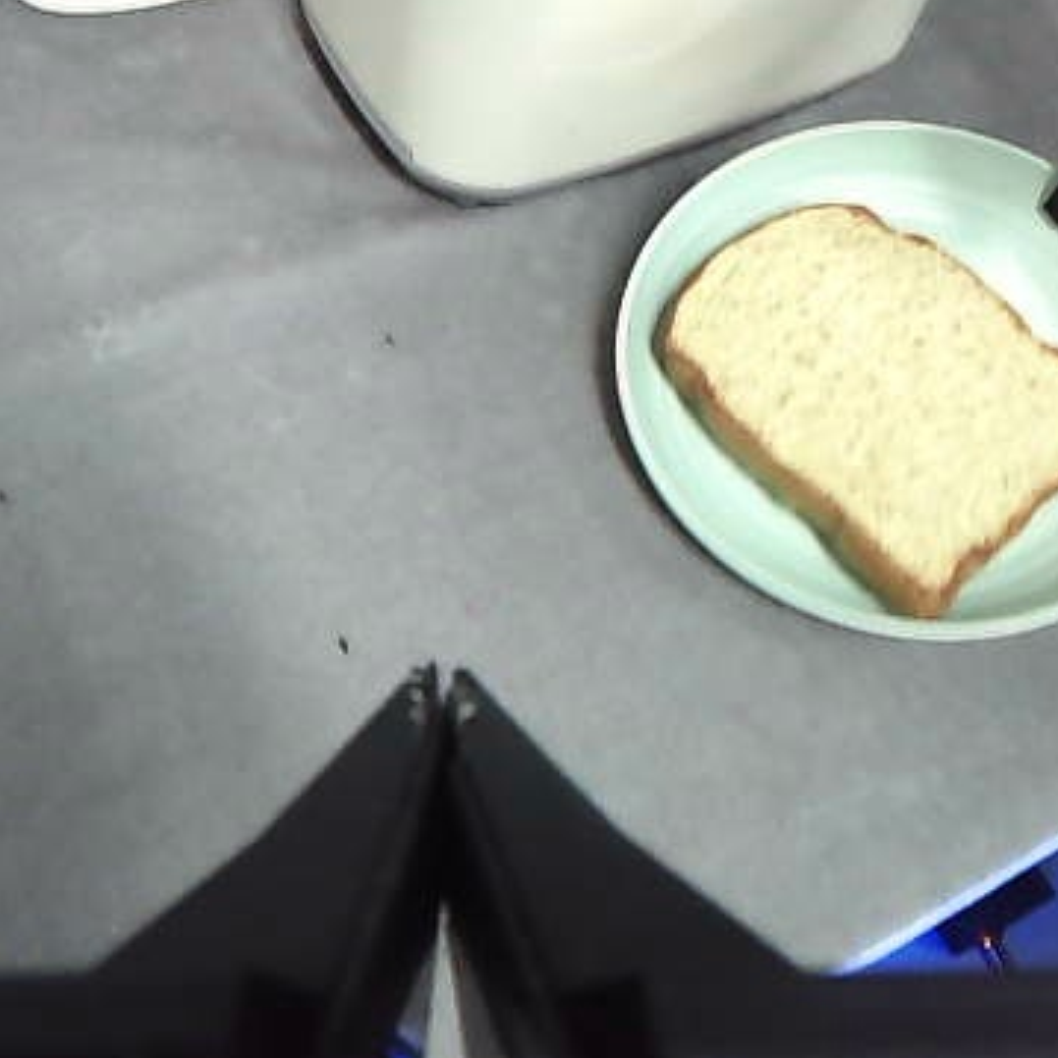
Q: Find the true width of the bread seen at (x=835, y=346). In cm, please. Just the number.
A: 14.2
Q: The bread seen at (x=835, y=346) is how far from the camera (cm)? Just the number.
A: 48.6
